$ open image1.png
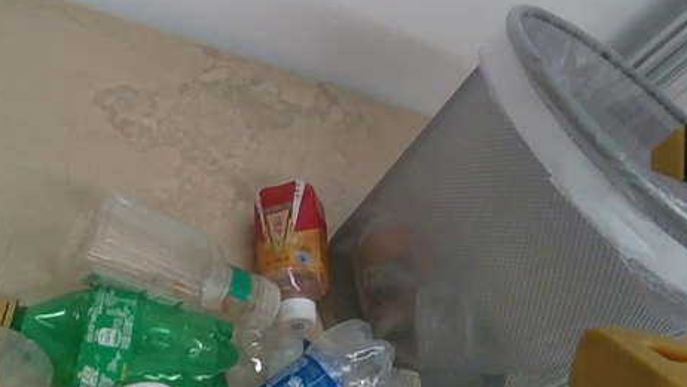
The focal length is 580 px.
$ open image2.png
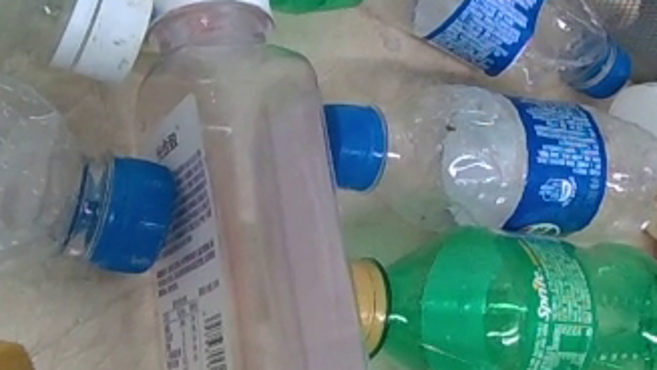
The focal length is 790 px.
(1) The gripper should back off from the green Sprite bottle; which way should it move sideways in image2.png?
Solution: left
